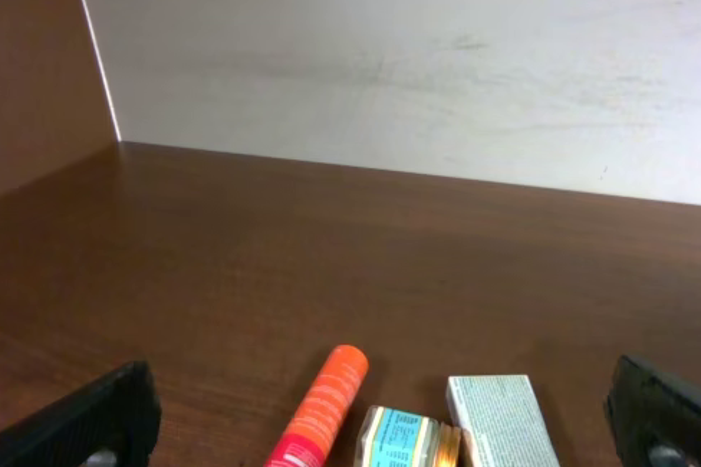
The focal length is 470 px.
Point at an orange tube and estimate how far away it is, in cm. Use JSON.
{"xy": [305, 446], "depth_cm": 24.4}
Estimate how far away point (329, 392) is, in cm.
27.6
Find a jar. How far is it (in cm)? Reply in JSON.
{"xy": [407, 444], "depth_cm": 23.8}
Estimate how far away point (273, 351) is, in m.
0.34
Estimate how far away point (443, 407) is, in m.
0.30
